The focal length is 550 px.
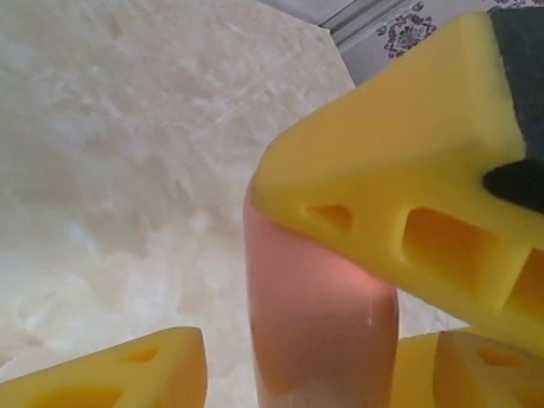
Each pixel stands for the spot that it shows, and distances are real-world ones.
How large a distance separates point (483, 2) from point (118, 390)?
2.182ft

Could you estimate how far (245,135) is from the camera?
399mm

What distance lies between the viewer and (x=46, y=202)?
0.24 metres

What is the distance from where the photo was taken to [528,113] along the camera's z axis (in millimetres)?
55

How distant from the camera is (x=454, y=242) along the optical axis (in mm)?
62

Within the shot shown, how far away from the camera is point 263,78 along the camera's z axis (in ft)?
1.52

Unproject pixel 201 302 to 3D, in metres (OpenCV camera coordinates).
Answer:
(-0.036, 0.051, 0.292)

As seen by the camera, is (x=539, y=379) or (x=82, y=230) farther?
(x=82, y=230)

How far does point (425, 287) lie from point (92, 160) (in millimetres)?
239

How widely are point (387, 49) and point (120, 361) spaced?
0.67 m

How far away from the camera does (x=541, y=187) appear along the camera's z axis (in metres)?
0.05

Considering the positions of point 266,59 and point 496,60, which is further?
point 266,59

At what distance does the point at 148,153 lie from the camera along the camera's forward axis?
12.17 inches

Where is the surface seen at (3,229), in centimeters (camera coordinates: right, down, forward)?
(-10.5, 0.9, 22.5)

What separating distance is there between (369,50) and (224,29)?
0.31m

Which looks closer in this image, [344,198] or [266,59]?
[344,198]

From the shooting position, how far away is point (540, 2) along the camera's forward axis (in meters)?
0.59
